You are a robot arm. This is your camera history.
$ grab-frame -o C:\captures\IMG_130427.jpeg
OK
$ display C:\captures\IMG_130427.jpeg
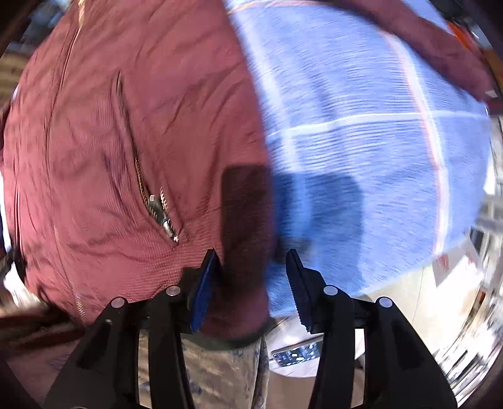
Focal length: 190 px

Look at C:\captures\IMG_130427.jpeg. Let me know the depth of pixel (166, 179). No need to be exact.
~12 centimetres.
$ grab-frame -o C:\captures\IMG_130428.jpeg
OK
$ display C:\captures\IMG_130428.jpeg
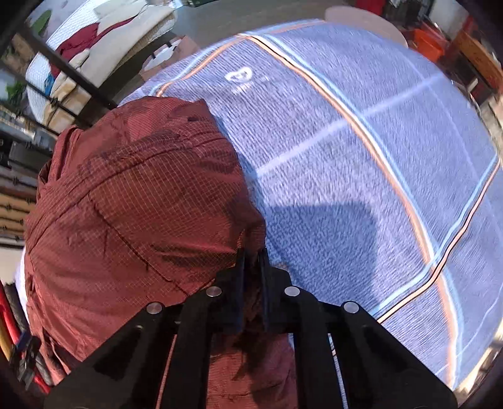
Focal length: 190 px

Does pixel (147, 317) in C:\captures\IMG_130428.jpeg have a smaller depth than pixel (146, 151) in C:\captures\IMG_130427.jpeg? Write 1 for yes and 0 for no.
1
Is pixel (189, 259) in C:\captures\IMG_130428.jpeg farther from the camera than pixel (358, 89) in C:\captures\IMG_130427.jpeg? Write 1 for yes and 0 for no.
1
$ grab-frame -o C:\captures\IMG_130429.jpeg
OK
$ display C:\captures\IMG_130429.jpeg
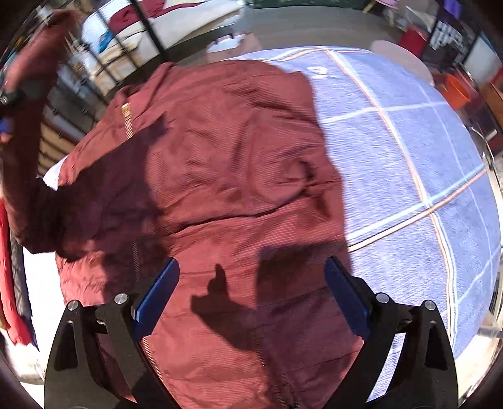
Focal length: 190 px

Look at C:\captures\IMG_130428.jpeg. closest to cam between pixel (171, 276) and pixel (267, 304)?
Pixel (267, 304).
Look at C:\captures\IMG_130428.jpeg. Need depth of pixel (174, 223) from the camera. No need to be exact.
~10 centimetres.
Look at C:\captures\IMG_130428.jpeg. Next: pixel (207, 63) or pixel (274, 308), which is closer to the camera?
Pixel (274, 308).
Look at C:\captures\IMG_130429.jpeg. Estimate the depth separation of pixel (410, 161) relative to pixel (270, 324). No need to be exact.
~4 centimetres.
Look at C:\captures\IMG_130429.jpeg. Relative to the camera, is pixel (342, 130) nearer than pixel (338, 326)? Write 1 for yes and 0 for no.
0
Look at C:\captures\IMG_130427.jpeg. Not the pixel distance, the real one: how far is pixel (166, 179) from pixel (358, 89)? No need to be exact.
~13 centimetres.
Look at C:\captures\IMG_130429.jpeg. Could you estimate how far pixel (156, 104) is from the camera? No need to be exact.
~26 centimetres.
